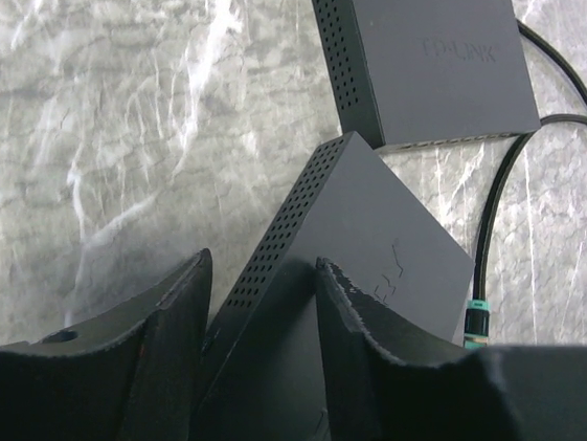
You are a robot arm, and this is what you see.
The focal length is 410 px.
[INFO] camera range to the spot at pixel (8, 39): 13 cm.
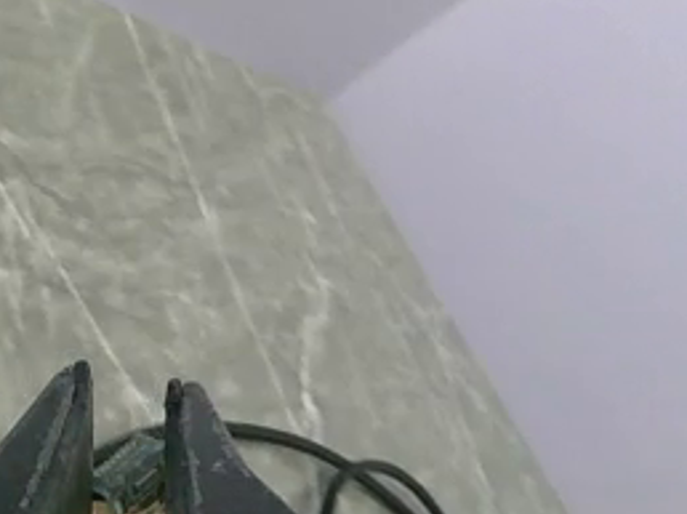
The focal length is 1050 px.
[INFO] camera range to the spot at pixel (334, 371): 60 cm.
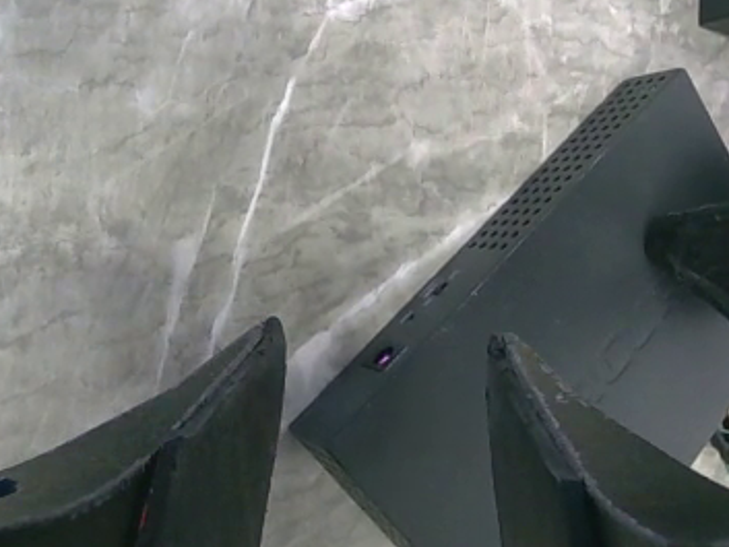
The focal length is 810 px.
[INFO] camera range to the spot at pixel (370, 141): 22 cm.
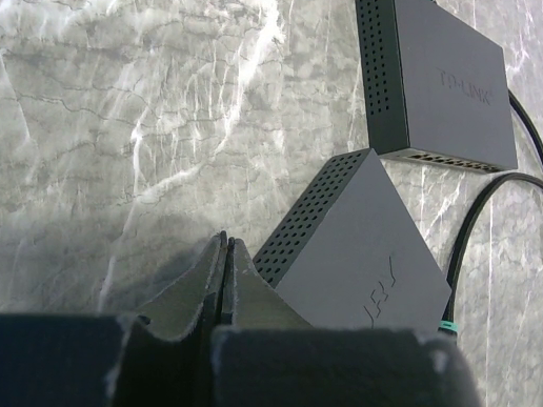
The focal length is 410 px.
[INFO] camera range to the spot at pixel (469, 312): 30 cm.
